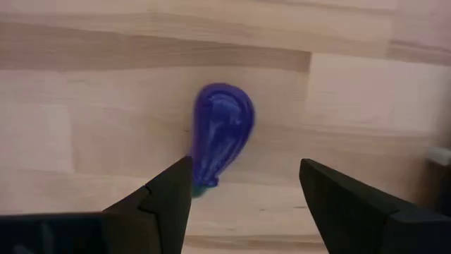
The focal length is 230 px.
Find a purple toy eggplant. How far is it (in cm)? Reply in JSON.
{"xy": [223, 123], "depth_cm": 12.4}
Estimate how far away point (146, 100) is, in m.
0.147
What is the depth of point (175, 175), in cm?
8.4
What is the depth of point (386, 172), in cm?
16.3
